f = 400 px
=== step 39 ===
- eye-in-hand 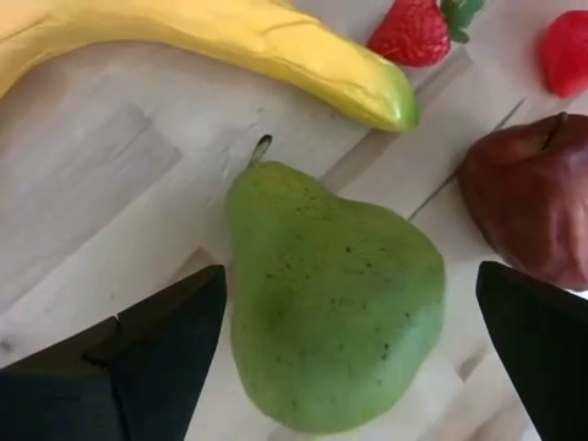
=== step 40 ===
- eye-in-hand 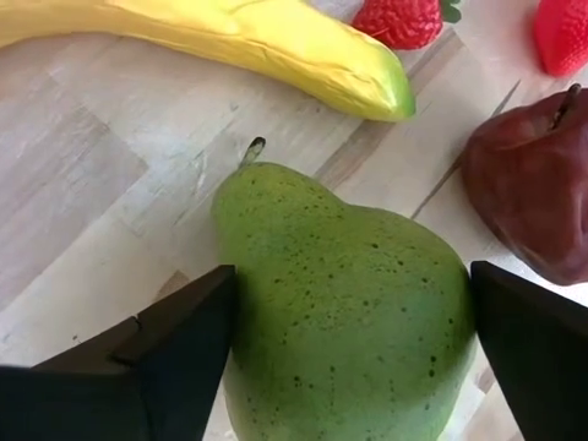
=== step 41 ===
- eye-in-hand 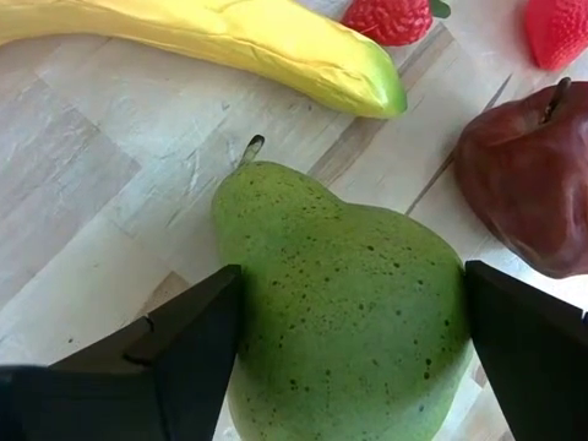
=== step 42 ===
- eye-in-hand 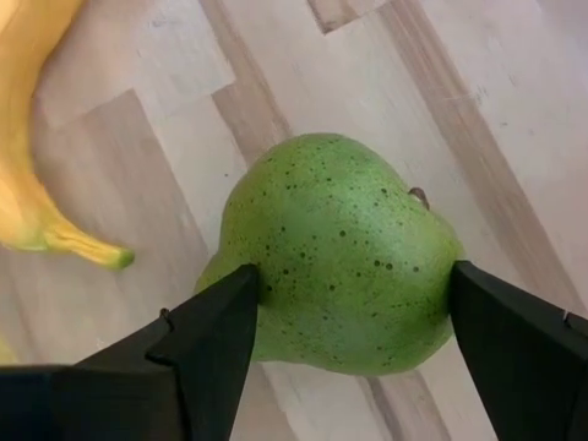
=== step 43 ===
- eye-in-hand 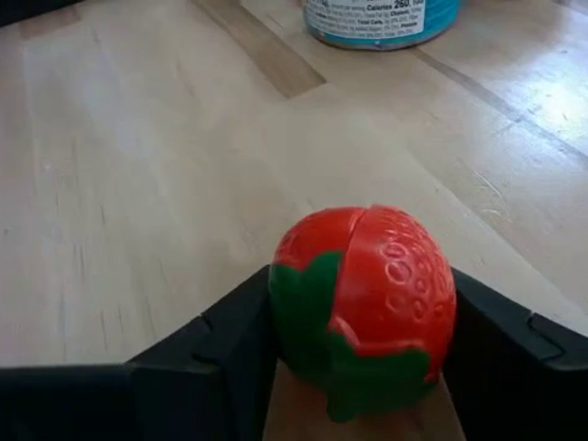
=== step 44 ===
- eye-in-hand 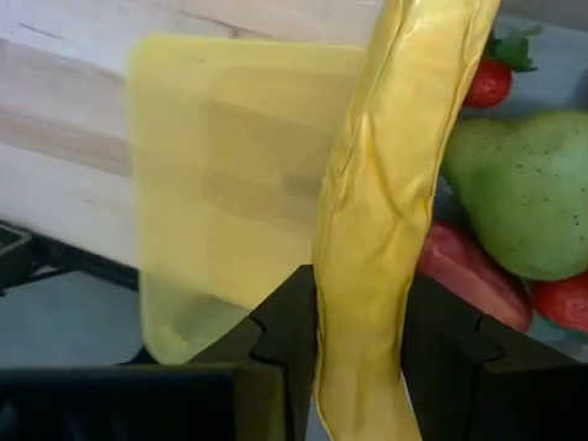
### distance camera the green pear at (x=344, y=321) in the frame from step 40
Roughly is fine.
Approx. 3 in.

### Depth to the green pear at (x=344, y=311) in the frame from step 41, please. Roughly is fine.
Approx. 3 in.

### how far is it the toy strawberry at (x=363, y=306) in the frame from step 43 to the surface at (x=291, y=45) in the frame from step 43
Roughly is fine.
Approx. 7 in.

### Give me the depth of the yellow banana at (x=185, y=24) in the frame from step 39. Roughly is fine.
Approx. 5 in.

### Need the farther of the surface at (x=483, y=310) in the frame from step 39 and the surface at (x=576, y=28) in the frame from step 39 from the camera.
The surface at (x=576, y=28) in the frame from step 39.

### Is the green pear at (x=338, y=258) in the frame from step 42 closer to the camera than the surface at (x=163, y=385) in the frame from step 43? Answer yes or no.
No.

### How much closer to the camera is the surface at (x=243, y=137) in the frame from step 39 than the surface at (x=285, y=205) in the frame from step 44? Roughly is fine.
4 in.

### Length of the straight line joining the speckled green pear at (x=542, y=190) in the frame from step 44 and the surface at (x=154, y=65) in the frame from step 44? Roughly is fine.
Approx. 9 in.

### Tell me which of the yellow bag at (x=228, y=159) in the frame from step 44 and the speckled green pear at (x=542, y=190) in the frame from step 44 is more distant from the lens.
The yellow bag.

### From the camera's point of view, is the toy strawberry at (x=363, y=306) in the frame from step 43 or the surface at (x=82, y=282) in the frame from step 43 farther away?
The surface at (x=82, y=282) in the frame from step 43.

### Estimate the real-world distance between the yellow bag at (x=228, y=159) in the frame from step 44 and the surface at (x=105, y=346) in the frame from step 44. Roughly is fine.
Approx. 8 in.

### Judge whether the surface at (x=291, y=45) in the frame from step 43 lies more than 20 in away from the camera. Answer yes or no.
No.

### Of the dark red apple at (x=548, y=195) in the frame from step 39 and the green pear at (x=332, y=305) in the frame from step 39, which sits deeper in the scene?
The dark red apple.

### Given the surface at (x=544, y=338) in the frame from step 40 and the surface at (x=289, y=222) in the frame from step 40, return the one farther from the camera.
The surface at (x=289, y=222) in the frame from step 40.

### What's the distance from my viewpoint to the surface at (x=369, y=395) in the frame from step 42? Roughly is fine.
Approx. 6 in.

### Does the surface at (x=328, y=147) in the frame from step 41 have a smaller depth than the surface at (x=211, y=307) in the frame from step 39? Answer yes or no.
No.

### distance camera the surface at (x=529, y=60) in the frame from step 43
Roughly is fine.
Approx. 7 in.

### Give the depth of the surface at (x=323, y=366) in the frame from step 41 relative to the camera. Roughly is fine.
Approx. 3 in.

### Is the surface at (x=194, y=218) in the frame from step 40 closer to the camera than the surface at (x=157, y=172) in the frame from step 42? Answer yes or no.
Yes.

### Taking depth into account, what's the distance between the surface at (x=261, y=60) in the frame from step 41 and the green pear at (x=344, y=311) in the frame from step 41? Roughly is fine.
Approx. 3 in.

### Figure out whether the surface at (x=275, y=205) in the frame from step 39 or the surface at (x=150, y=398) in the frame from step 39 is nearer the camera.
The surface at (x=150, y=398) in the frame from step 39.

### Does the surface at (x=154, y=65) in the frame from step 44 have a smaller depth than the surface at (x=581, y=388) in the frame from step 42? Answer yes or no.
No.

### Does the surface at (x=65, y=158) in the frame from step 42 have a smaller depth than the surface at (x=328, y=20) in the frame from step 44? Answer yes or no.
Yes.

